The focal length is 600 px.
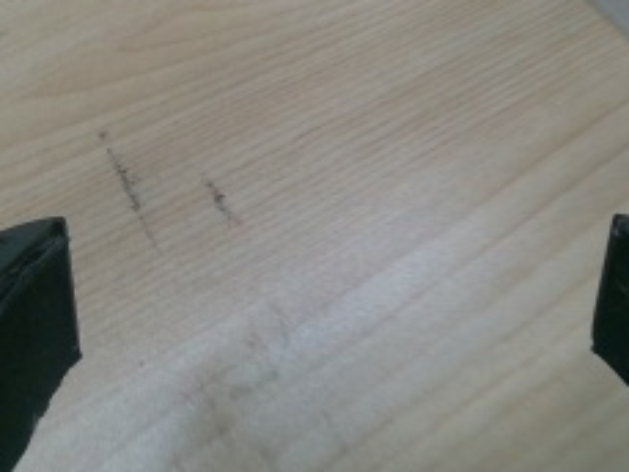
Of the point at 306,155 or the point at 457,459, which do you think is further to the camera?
the point at 306,155

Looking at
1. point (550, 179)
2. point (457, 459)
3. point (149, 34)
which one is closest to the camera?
point (457, 459)

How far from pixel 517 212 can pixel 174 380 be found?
0.316 feet

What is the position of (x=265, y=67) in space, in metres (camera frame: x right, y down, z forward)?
(-0.015, -0.051, 0.176)

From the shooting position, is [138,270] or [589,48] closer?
[138,270]

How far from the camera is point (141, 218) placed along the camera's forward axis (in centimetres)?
15.9

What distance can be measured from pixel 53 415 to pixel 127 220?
0.172 feet

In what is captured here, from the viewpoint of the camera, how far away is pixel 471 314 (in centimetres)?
14.8

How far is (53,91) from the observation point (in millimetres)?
174

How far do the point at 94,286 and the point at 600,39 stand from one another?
0.159 meters

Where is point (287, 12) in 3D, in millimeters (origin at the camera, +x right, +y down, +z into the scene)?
(-9, -70, 183)

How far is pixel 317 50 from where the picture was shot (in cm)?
17.8

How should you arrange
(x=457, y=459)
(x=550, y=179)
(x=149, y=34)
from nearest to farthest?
(x=457, y=459) < (x=550, y=179) < (x=149, y=34)

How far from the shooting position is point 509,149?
0.164 meters

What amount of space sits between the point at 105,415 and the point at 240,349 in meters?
0.036

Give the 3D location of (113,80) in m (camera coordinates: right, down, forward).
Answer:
(-0.061, -0.048, 0.175)

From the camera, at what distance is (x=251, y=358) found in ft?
0.477

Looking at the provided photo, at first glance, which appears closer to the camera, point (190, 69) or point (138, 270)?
point (138, 270)

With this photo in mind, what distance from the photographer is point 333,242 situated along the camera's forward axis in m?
0.156

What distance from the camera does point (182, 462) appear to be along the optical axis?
0.137 metres

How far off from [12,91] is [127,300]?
0.080 meters

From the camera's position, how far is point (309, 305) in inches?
5.89
